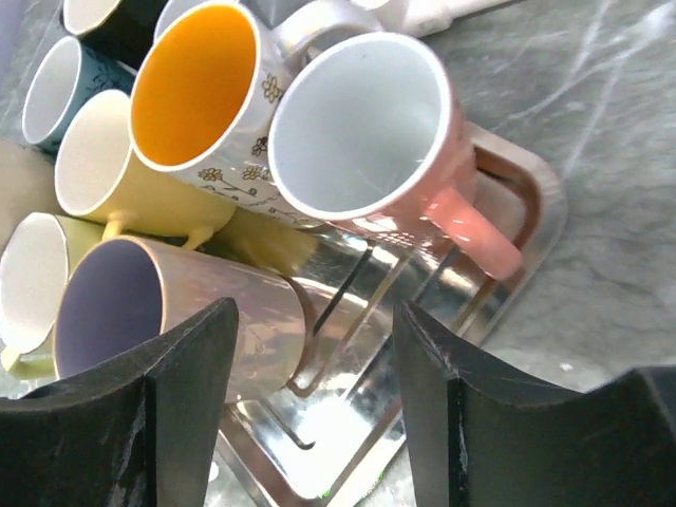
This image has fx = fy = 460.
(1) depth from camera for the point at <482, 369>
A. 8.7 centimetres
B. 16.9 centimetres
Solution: A
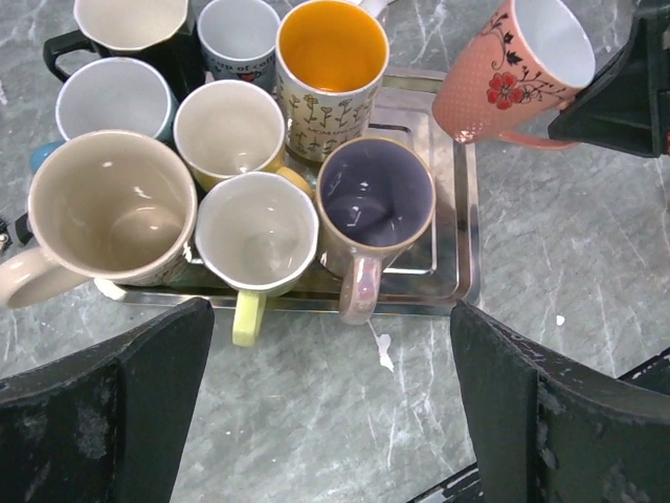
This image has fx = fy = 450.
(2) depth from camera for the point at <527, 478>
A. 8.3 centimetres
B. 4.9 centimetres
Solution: A
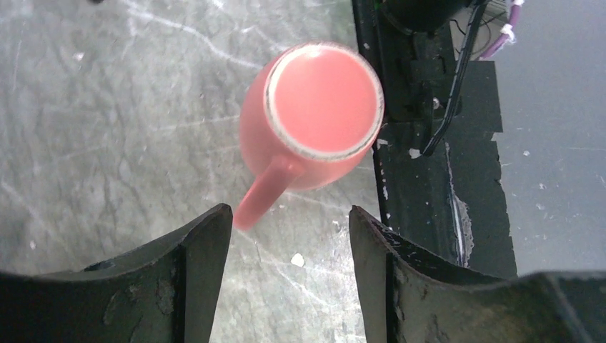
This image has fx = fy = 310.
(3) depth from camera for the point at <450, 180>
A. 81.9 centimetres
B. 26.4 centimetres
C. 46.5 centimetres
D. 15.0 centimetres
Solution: B
